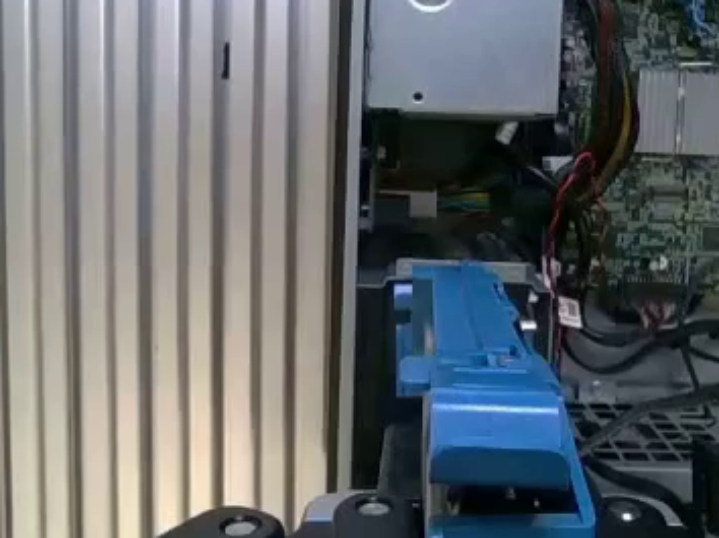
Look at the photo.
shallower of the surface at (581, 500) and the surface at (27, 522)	the surface at (581, 500)
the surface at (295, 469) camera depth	48.0 cm
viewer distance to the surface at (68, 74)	45.6 cm
